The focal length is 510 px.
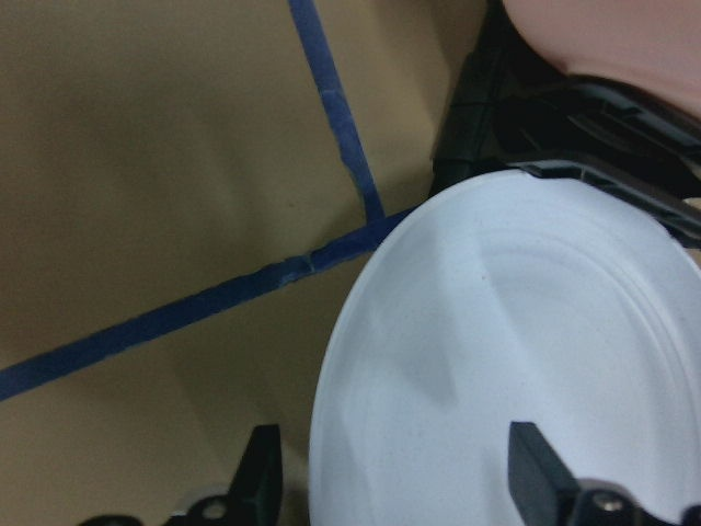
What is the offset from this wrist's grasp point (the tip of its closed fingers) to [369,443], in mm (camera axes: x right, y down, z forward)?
(-7, 4, 16)

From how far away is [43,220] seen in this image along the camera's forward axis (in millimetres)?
167

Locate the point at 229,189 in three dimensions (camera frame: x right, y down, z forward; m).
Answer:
(-0.045, -0.028, 0.185)

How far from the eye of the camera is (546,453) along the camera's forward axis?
0.132 meters

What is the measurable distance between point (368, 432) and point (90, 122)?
14.0 cm

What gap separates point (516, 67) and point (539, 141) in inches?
1.13

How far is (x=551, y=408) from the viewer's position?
0.207 metres

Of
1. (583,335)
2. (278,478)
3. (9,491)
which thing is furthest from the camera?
(583,335)

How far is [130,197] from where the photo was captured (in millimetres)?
175

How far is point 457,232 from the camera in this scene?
18.2 cm

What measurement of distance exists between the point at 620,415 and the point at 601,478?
0.027 m

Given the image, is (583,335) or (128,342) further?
(583,335)

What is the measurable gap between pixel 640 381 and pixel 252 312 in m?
0.166

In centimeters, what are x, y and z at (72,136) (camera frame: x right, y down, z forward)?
(-9.3, -4.3, 16.8)

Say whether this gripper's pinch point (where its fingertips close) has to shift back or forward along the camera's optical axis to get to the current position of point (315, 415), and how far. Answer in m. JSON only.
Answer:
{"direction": "back", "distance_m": 0.019}

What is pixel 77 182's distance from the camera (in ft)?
0.556

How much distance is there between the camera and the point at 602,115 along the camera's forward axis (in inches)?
6.44

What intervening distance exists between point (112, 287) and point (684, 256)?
214 millimetres

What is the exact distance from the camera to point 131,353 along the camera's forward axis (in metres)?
0.179

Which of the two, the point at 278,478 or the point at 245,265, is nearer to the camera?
the point at 278,478

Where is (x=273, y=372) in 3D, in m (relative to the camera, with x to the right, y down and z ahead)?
(-0.031, 0.041, 0.195)

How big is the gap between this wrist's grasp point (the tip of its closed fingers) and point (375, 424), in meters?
0.020

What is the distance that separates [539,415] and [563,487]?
9.4cm

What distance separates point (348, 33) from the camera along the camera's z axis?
7.68 inches

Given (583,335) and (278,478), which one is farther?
(583,335)

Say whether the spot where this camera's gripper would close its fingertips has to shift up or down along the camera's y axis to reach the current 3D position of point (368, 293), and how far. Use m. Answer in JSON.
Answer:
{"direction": "up", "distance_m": 0.049}

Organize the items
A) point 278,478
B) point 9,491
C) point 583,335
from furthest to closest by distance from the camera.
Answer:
point 583,335 → point 9,491 → point 278,478
